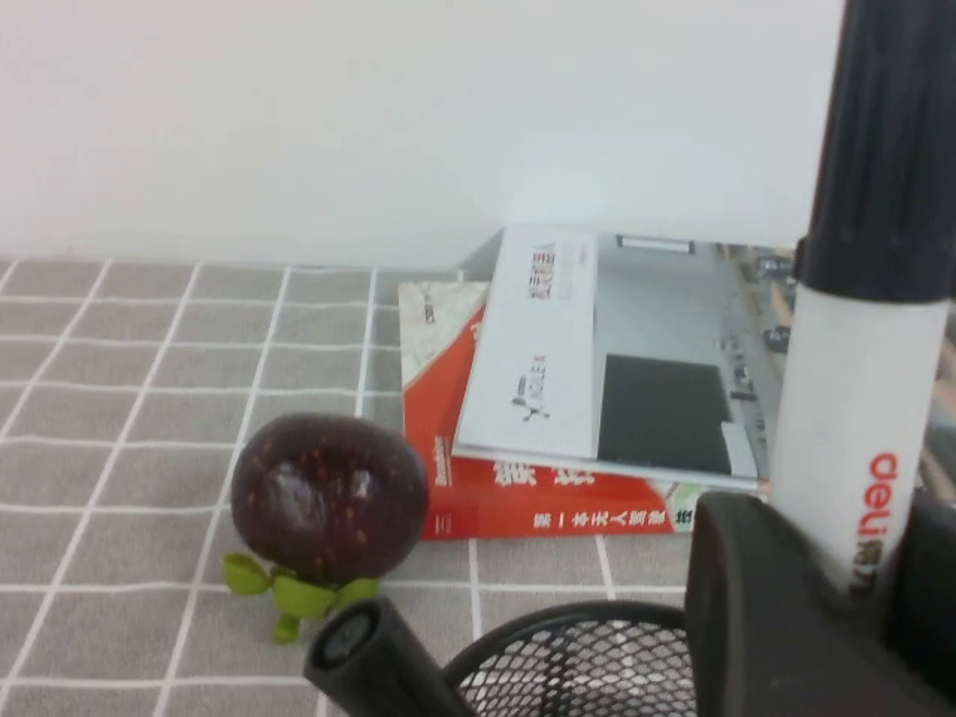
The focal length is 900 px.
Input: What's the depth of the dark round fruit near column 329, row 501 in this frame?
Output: 0.294 meters
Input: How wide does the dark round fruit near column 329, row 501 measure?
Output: 0.062 meters
